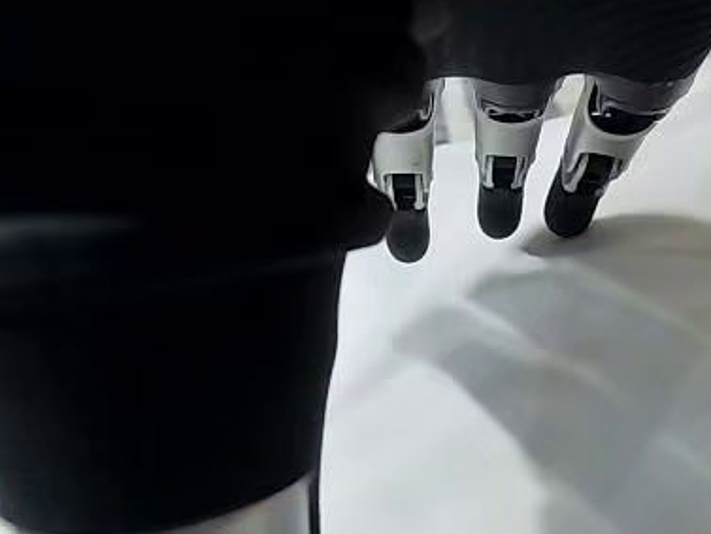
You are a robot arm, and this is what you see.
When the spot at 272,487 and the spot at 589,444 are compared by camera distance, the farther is the spot at 589,444.
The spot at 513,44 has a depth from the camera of 0.08 m.
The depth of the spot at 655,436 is 0.14 m.
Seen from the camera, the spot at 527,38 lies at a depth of 0.08 m.
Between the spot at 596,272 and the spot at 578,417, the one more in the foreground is the spot at 578,417.
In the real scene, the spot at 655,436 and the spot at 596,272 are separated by 0.06 m, point to point.
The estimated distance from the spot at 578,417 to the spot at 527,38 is 0.11 m.
